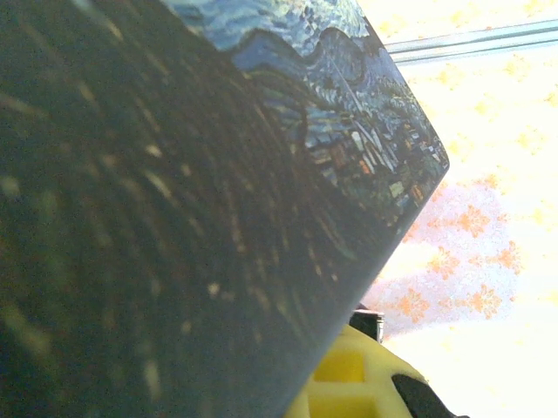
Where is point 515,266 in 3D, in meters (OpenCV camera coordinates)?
(0.422, 0.100, 0.595)

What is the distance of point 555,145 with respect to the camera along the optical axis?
2.023 ft

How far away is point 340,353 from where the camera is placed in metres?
0.069

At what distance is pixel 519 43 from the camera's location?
2.090 feet

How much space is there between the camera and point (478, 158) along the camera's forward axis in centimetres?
63.5

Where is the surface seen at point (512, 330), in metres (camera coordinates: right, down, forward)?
(0.405, 0.206, 0.579)

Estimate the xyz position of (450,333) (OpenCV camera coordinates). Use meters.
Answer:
(0.306, 0.215, 0.594)

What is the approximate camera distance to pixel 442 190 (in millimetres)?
637

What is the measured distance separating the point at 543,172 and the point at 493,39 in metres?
0.266

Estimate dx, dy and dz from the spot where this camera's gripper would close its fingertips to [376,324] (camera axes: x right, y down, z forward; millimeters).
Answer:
(57, 32, 104)

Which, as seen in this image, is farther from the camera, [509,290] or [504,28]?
[504,28]

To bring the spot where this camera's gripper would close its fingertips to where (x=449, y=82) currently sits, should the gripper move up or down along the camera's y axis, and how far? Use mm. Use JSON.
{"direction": "up", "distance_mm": 284}

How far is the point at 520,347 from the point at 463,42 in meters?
0.559

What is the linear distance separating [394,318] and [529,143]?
407mm

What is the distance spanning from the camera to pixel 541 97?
63.3 centimetres

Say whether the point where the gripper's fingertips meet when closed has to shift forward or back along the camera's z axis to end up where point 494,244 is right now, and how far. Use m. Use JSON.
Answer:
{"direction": "forward", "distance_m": 0.513}

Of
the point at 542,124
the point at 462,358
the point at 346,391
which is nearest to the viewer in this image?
the point at 346,391

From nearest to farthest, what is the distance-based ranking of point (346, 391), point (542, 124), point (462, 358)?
point (346, 391)
point (462, 358)
point (542, 124)

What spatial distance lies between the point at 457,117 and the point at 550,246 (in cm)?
28.1

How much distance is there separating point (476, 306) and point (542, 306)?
0.343 feet

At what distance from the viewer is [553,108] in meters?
0.627

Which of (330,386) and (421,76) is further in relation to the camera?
(421,76)

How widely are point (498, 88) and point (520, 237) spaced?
28.5 centimetres

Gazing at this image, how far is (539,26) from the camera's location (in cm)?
62.5

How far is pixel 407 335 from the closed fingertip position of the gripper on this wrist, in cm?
59.2

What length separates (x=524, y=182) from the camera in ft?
2.019

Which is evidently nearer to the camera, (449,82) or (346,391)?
(346,391)
